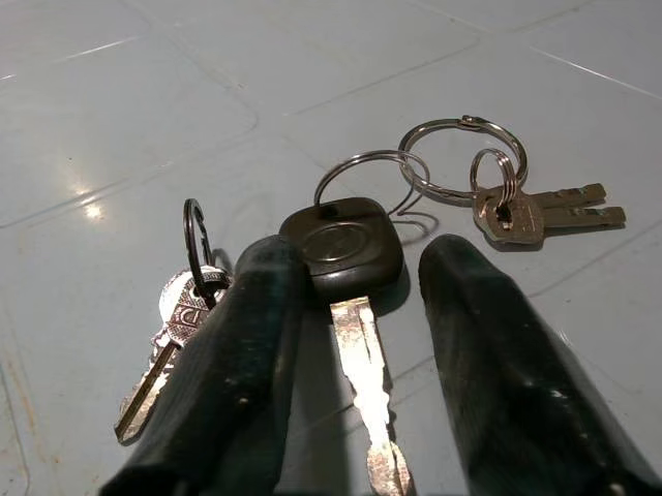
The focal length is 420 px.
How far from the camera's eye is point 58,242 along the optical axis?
12.9 centimetres

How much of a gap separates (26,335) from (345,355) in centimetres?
8.4

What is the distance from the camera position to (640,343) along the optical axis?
0.095m

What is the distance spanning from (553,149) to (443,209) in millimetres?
45

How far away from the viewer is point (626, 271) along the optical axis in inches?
4.23

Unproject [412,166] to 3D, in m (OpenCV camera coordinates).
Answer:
(0.026, -0.025, 0.137)

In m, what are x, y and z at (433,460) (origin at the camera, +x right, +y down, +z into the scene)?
(0.020, 0.043, 0.082)

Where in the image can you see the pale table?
[123,115]

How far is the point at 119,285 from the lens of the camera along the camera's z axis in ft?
0.381

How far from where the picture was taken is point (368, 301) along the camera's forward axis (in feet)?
0.331

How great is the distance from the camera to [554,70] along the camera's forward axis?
0.554 feet

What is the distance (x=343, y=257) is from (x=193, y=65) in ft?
0.457

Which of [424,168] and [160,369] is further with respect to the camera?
[424,168]

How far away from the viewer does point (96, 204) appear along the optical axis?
5.44 inches

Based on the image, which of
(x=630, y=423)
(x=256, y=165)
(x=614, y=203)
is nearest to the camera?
(x=630, y=423)

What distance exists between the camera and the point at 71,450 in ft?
0.294

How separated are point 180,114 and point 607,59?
17.5 centimetres

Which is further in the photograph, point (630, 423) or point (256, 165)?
point (256, 165)
